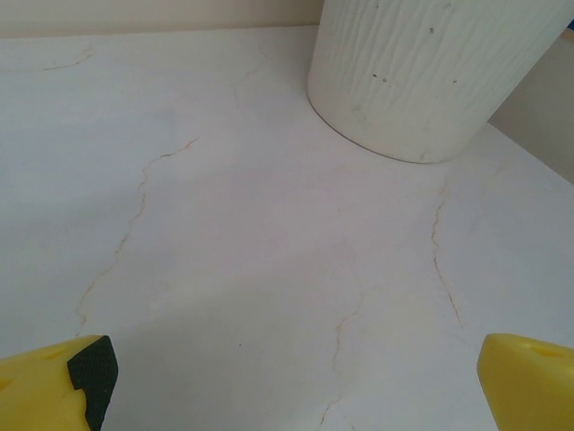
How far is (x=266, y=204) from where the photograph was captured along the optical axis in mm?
317

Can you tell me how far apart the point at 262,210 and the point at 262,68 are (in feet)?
0.813

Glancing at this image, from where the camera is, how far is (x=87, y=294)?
0.230 metres

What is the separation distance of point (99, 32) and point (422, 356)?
491mm

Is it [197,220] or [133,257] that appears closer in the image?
[133,257]

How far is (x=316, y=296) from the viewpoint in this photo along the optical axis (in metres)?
0.267

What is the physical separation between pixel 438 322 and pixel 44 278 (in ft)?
0.906

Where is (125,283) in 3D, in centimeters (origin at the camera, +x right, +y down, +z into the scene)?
(-10.7, 4.5, 24.1)

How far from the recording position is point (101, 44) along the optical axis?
1.394ft

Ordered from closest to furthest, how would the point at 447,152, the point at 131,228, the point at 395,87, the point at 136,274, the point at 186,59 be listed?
the point at 136,274 < the point at 131,228 < the point at 395,87 < the point at 447,152 < the point at 186,59

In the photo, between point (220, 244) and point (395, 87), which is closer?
point (220, 244)

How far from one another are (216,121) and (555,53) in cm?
47.3

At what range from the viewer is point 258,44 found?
0.516 m

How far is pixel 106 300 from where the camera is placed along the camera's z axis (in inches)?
9.08

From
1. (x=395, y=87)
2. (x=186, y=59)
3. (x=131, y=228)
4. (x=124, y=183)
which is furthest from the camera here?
(x=186, y=59)

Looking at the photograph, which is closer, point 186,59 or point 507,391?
point 507,391

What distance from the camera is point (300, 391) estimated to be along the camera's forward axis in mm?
220

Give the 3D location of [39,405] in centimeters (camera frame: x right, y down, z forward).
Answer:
(-4.7, 3.6, 6.9)

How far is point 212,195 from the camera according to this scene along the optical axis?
30.9 centimetres

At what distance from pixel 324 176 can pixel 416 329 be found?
0.539 ft

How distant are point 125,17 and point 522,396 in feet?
1.731

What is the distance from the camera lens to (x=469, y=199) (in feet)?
1.277

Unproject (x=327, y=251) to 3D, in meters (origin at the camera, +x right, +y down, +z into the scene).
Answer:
(0.033, 0.029, 0.297)
